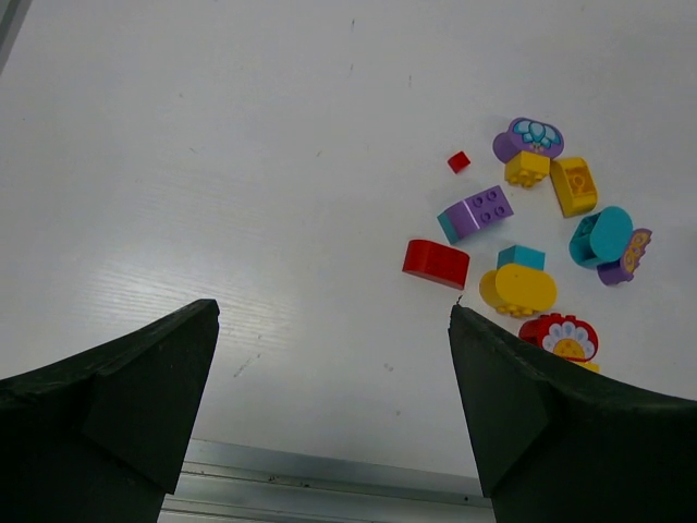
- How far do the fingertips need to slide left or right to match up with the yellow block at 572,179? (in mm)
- right by 236 millimetres
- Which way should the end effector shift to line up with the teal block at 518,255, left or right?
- right
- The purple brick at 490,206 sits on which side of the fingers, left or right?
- right
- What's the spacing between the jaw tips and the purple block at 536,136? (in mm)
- 372 millimetres
